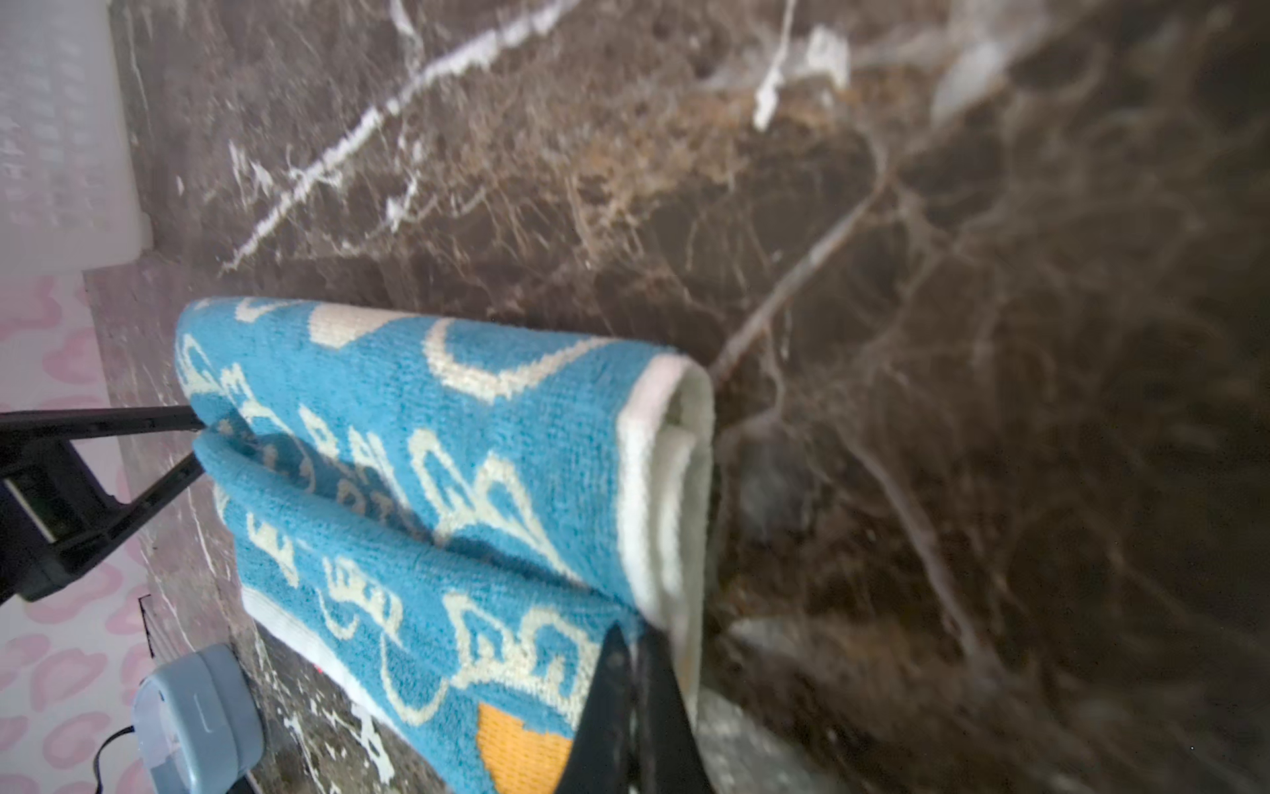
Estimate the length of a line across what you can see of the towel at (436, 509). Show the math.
Actual size ~ 12.1 cm
Endpoints: (422, 754), (448, 318)
Size in the image = sqrt((448 - 422)**2 + (754 - 318)**2) = 437 px
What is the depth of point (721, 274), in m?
0.080
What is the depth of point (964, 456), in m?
0.064
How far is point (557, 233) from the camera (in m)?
0.099
